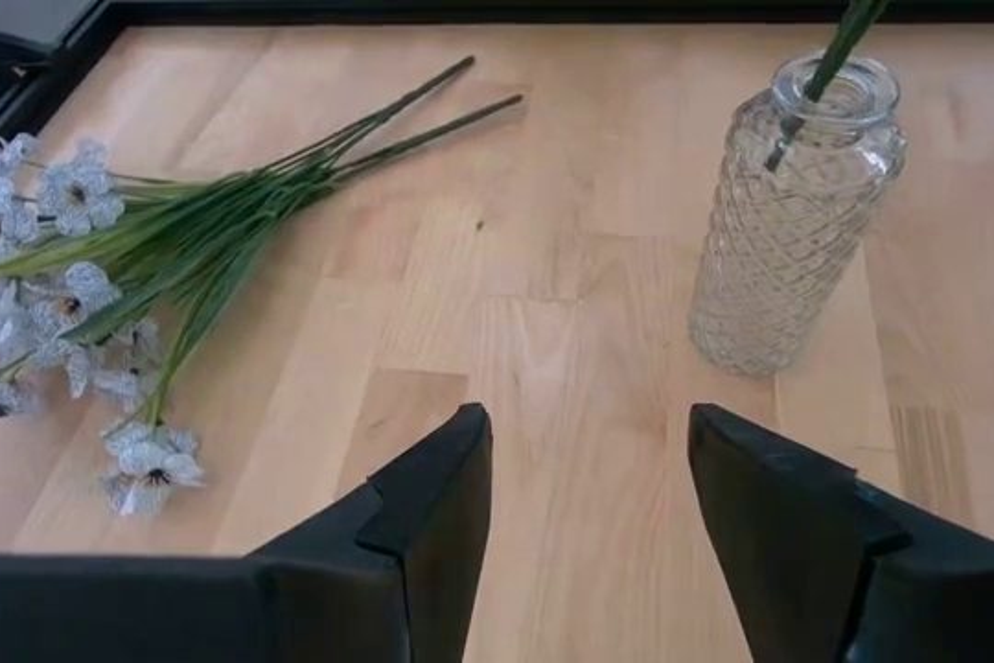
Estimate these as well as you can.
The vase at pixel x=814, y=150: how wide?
Approx. 5.2 centimeters.
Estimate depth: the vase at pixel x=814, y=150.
Approx. 17.4 centimeters.
